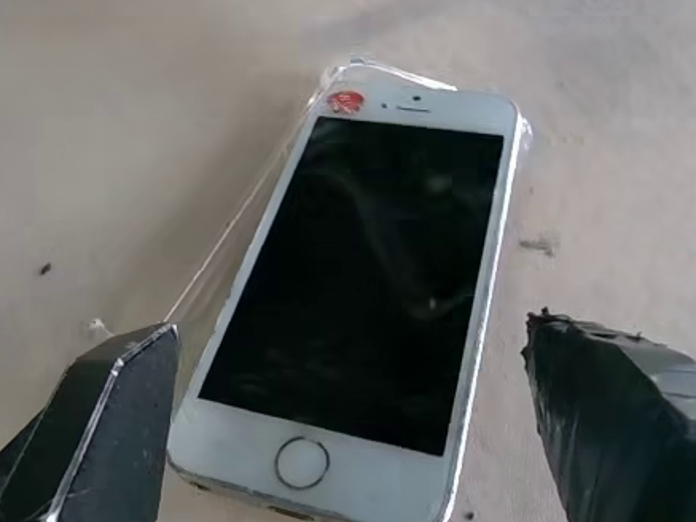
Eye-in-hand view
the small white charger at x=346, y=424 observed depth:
Not in the image
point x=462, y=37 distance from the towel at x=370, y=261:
Can't see any towel
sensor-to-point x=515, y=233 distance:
17.4 cm
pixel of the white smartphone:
x=359, y=312
